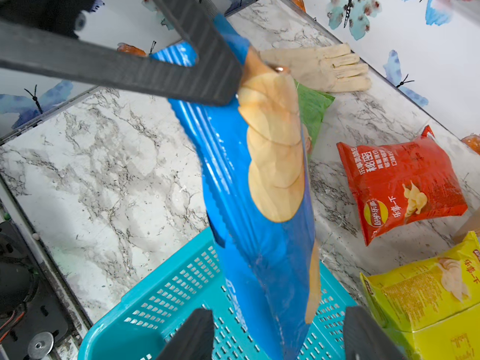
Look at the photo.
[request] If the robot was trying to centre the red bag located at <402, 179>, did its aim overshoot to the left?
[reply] Yes.
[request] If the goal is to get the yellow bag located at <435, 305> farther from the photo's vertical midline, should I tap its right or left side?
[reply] Left.
